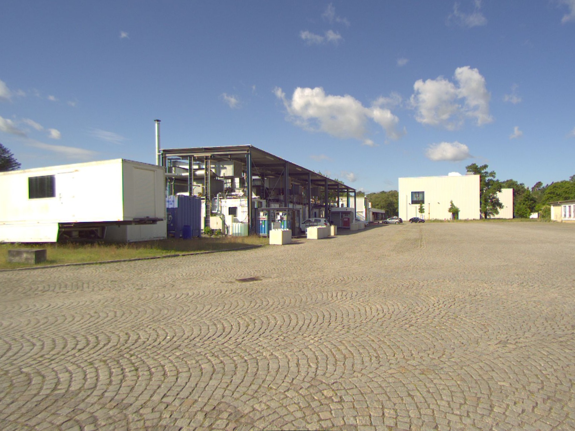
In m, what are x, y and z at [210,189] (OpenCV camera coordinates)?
(-6.51, -2.08, 30.06)

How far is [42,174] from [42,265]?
28.9ft

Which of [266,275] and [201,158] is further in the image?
[201,158]

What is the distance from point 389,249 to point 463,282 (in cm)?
842

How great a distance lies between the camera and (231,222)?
1070 inches

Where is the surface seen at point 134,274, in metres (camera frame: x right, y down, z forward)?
(-4.29, 1.59, 10.11)

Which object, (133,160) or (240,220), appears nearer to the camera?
(133,160)

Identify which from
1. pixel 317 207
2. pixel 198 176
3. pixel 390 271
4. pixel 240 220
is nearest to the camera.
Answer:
pixel 390 271

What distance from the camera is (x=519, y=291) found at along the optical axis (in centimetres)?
658

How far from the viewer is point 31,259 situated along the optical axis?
40.2 feet

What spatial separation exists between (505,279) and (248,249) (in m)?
10.5

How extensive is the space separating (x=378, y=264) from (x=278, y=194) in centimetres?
3006

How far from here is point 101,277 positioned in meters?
9.41

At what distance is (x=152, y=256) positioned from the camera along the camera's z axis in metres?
13.8

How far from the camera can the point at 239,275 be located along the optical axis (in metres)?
10.0

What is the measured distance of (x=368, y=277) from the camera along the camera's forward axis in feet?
27.7

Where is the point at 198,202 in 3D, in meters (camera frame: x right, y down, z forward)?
(-6.17, -0.86, 24.80)

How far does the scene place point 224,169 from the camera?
29.0 m

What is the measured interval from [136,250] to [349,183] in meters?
54.4

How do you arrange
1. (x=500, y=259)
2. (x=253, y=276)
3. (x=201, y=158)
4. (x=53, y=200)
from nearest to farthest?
(x=253, y=276), (x=500, y=259), (x=53, y=200), (x=201, y=158)

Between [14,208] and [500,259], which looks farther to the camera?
[14,208]

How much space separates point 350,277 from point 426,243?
12022mm

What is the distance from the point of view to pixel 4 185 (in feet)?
57.3
